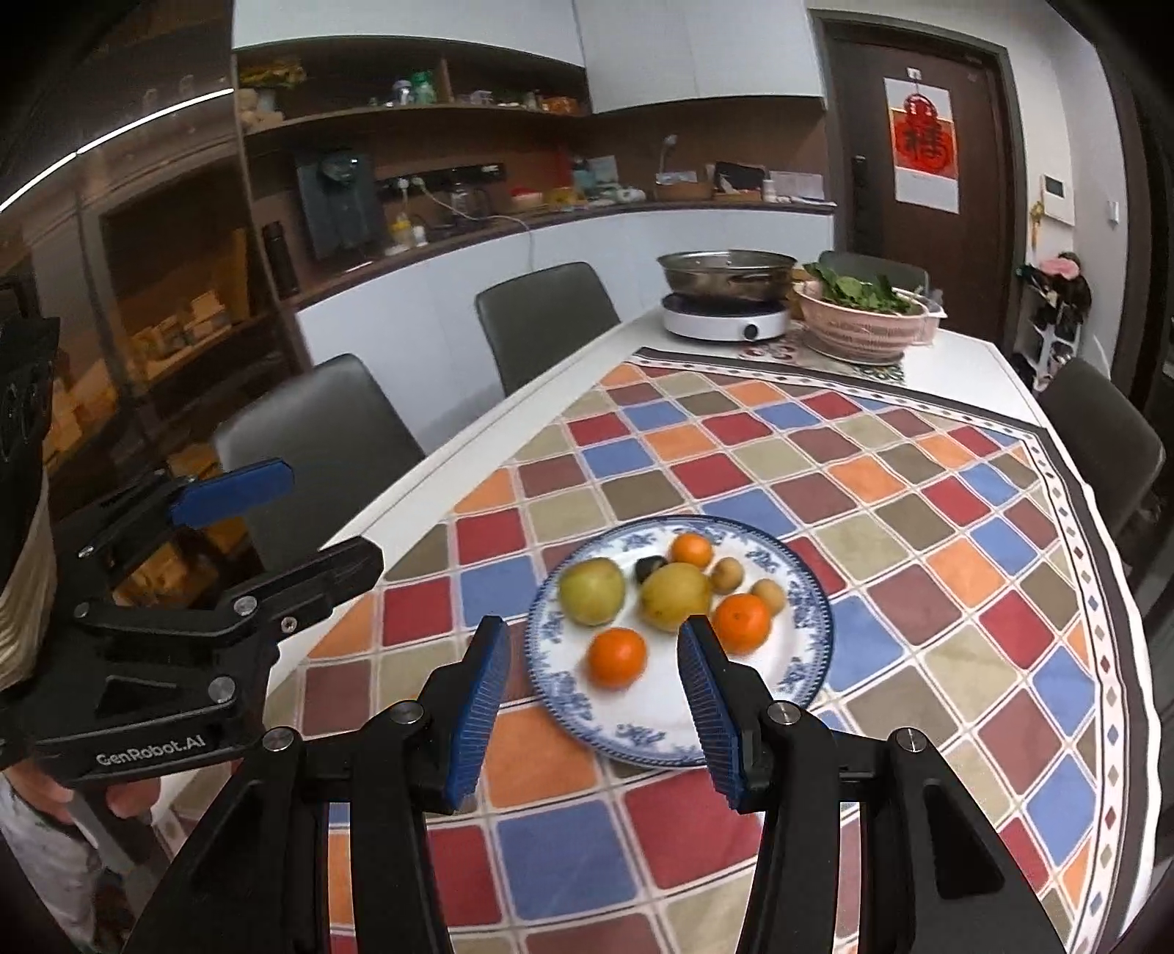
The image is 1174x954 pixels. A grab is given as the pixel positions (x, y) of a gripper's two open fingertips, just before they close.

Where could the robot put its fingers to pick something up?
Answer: [[577, 679], [664, 663]]

